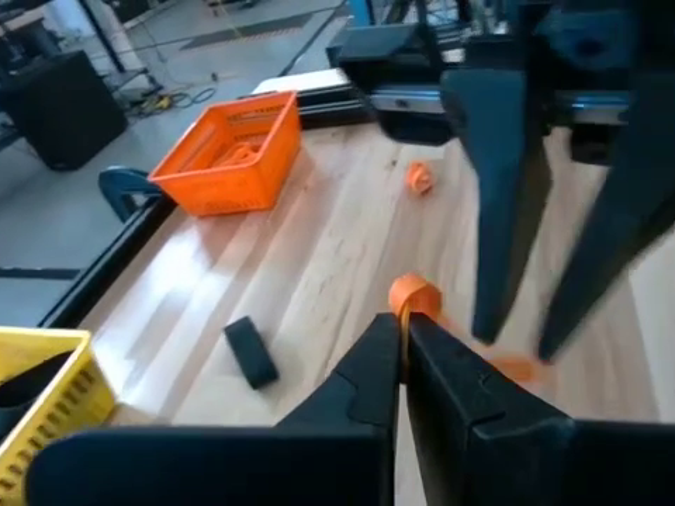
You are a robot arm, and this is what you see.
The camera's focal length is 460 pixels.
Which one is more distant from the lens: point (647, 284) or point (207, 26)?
point (207, 26)
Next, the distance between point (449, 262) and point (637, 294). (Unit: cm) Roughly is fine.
12 cm
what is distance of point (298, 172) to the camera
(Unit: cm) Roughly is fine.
48 cm
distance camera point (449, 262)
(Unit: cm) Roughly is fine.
32 cm
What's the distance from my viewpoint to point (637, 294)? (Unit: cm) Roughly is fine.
26 cm
